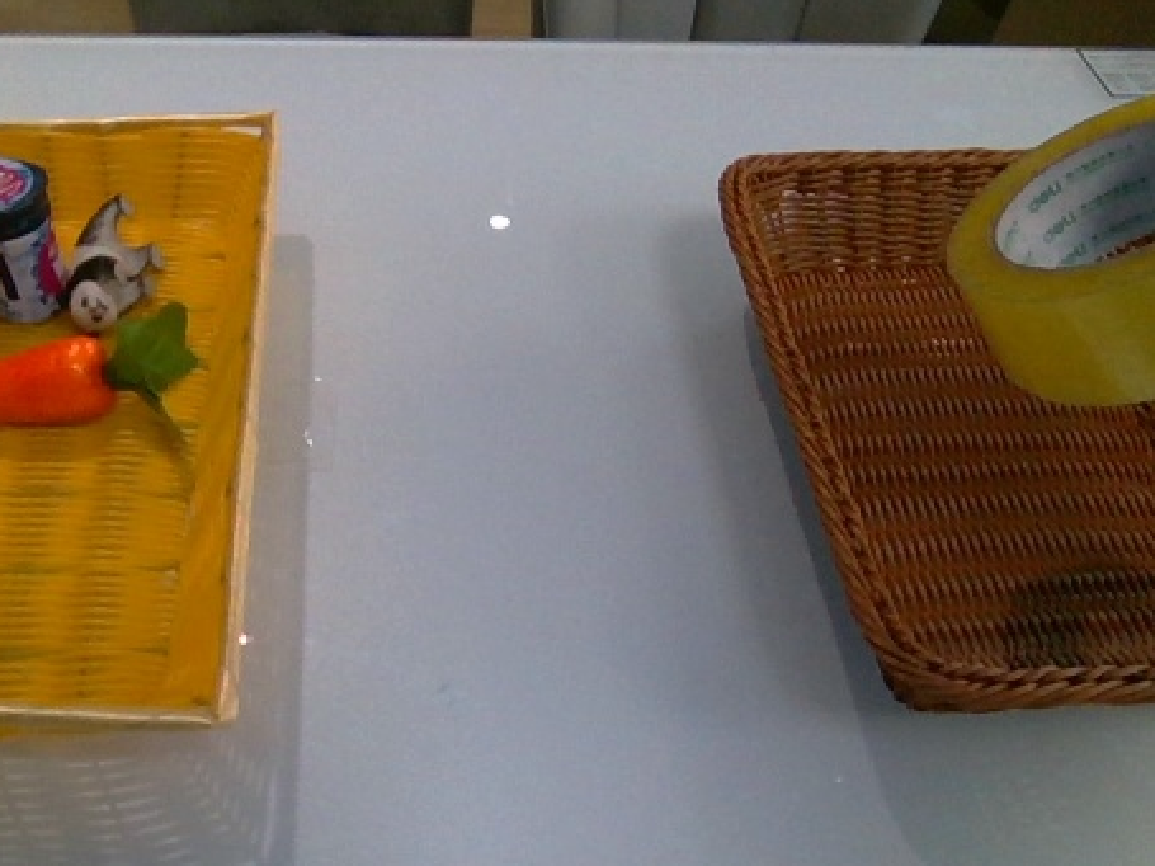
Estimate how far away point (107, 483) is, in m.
0.49
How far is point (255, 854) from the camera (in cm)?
39.9
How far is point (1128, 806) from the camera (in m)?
0.41
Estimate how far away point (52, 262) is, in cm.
55.9
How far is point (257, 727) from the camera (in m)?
0.43
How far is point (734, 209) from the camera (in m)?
0.55
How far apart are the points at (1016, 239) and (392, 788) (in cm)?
32.6
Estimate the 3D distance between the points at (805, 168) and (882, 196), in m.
0.06
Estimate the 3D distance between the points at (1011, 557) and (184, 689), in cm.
38.0
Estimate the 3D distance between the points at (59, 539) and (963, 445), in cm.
46.0
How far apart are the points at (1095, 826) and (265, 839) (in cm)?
34.3
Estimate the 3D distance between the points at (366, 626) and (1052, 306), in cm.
30.1
